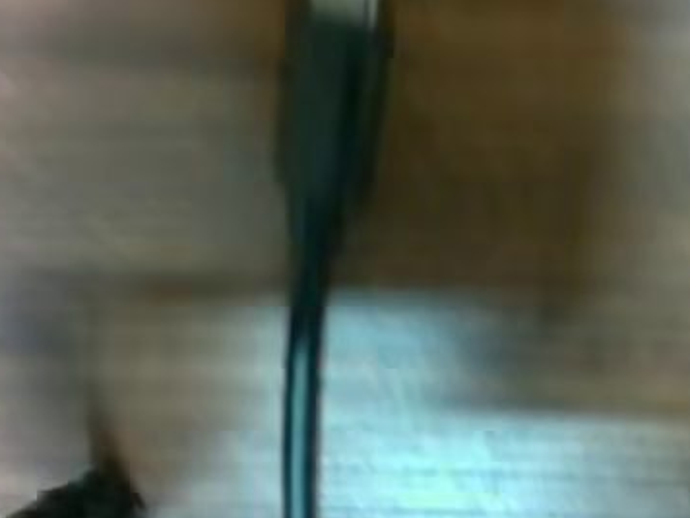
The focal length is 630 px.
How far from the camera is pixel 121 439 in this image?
0.10 metres

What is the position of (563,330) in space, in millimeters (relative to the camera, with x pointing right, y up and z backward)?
(30, -10, -82)

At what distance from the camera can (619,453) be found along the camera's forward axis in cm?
8.7

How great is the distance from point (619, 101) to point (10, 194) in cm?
7.6

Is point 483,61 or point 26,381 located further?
point 26,381

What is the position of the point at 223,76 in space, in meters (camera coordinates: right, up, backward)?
(-0.014, 0.021, -0.076)

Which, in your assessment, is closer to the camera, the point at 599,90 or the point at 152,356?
the point at 599,90

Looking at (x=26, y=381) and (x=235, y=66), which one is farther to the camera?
(x=26, y=381)

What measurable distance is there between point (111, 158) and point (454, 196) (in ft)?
0.14

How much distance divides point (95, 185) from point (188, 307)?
19 millimetres

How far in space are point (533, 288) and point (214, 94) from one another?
4.6cm

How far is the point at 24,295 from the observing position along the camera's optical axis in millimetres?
92

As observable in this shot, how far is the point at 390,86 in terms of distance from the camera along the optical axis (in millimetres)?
74

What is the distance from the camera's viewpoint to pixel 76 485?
89mm

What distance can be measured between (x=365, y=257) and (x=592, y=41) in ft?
0.12

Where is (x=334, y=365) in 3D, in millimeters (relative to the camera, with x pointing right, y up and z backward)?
(-1, -15, -88)

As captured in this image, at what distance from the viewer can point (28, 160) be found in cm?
8.4

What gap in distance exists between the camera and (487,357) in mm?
85

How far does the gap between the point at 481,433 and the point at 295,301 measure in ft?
0.11

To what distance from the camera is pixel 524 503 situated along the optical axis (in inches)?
3.65

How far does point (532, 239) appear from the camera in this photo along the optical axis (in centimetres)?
7.7
